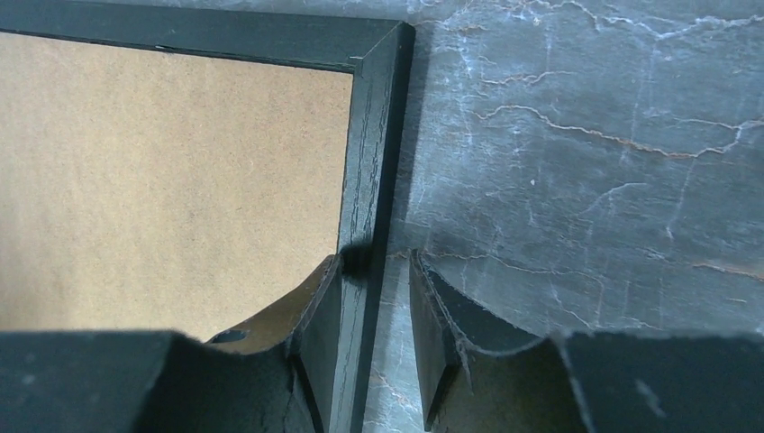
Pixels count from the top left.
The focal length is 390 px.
approach-axis distance from the fingertips to the rail seen at (369,153) (m)	0.024
the rail seen at (369,153) offset from gripper (L/R) (m)	left: 0.002
